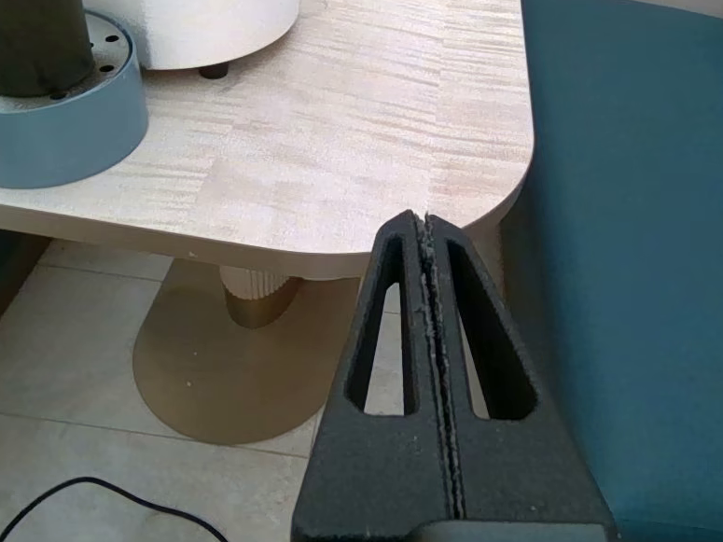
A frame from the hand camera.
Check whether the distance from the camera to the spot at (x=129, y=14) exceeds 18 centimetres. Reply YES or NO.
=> YES
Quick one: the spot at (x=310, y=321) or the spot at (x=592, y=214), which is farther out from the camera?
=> the spot at (x=310, y=321)
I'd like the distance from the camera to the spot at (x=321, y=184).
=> 36.2 centimetres
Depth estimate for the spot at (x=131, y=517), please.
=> 91.0 centimetres
